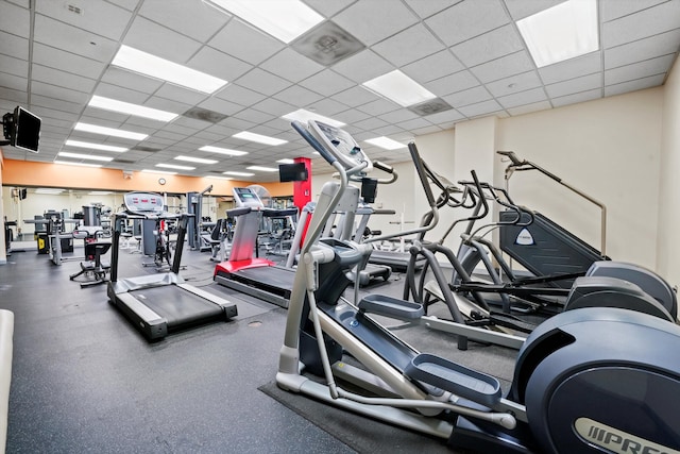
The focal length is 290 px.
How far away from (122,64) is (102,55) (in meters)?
0.26

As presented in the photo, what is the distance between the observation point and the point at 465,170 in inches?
225

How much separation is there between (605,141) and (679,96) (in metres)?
1.40

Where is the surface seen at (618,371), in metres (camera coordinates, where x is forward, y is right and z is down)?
(0.89, 0.85, 0.44)

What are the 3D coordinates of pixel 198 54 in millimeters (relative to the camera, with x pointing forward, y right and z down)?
(3334, -1622, -1969)

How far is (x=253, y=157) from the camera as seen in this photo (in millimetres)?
8703

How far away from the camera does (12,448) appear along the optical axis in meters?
1.26

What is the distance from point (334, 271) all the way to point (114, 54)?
12.3 feet

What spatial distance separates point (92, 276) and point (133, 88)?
10.4 feet

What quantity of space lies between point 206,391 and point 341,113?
4.72 m

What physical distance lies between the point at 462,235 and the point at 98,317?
3.73 metres

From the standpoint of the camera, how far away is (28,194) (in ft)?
40.9

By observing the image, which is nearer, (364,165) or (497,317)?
(364,165)

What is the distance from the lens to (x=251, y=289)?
12.1 ft

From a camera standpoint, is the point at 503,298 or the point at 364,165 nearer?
the point at 364,165

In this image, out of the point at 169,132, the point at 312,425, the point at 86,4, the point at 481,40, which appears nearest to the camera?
the point at 312,425

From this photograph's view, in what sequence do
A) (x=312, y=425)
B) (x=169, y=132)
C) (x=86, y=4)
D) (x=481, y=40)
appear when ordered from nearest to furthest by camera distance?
(x=312, y=425)
(x=86, y=4)
(x=481, y=40)
(x=169, y=132)

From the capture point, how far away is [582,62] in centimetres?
351

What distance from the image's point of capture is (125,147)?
284 inches

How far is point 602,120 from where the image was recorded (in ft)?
14.9

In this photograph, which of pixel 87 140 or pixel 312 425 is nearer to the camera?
pixel 312 425

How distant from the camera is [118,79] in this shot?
3855 millimetres

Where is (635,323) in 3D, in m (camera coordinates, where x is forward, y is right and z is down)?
(0.96, 0.97, 0.32)
